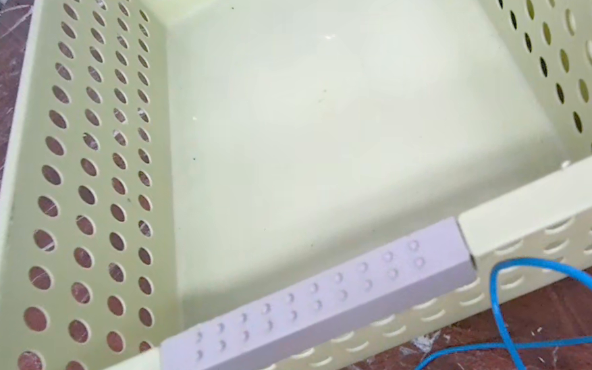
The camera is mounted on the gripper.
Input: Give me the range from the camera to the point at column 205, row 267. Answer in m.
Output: The depth is 0.234 meters.
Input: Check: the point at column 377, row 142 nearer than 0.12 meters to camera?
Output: Nope.
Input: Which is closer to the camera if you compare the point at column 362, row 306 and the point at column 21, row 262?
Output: Looks like the point at column 362, row 306.
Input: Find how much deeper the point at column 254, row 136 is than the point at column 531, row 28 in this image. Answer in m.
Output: Roughly 0.088 meters farther from the camera.
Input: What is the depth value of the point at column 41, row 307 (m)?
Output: The depth is 0.168 meters.
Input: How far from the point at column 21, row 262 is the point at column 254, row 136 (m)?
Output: Close to 0.126 meters.
